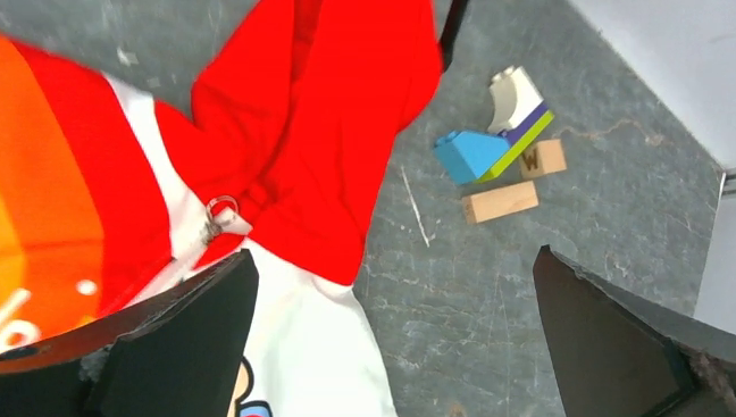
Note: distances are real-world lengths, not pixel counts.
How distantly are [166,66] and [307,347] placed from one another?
211mm

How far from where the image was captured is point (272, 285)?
321 mm

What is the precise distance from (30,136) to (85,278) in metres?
0.082

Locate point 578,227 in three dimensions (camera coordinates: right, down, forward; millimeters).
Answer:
(213, 20, 481)

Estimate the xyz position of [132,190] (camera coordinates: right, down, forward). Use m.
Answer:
(-0.137, -0.011, 0.295)

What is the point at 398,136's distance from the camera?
40.8cm

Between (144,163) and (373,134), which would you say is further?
(373,134)

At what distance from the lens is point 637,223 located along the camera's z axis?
0.521m

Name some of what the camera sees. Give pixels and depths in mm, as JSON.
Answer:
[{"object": "hood", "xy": [319, 80], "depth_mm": 343}]

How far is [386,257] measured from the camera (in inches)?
15.23

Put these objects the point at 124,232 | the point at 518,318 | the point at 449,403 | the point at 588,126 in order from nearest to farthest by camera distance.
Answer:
the point at 124,232 < the point at 449,403 < the point at 518,318 < the point at 588,126

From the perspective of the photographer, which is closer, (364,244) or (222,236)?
(222,236)

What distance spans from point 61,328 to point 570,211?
0.426 metres

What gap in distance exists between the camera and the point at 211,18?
0.357 meters

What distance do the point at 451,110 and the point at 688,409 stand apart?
387 millimetres

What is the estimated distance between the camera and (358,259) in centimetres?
34.5

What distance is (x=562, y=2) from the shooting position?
0.525 meters

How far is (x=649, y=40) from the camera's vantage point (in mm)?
538
